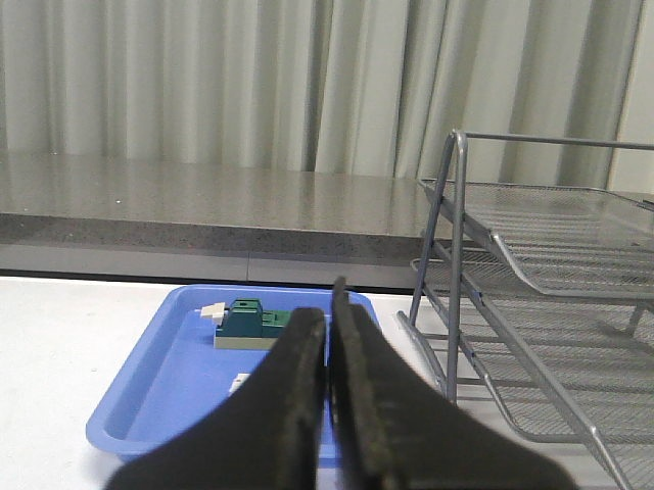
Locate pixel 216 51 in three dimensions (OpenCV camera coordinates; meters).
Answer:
(-0.258, -0.394, 1.161)

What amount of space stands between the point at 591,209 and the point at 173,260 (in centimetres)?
58.7

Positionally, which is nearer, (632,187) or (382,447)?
(382,447)

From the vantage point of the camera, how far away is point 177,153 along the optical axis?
1220 mm

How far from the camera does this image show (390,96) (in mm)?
1197

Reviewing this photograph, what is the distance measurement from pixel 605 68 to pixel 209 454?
1397 mm

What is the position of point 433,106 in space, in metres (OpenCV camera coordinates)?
(0.255, -0.279, 1.210)

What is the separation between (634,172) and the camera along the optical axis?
130.2 centimetres

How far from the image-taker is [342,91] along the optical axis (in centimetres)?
120.9

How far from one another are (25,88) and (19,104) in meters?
0.040

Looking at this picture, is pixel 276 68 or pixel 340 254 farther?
pixel 276 68

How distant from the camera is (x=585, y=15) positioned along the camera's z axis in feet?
3.820

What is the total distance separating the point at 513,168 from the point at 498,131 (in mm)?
139

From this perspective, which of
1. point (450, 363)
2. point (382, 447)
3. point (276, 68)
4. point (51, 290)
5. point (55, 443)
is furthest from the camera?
point (276, 68)

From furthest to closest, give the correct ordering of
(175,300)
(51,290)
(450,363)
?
(51,290) > (175,300) > (450,363)

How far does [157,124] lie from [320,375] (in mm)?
1219

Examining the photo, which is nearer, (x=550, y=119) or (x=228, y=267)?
(x=228, y=267)

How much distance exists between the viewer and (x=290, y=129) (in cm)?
121.7

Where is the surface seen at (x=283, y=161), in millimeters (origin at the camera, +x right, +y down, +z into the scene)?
(-111, -151, 1249)

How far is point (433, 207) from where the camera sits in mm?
562

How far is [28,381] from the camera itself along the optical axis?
494mm

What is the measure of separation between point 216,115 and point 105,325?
706 millimetres

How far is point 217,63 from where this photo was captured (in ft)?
3.837
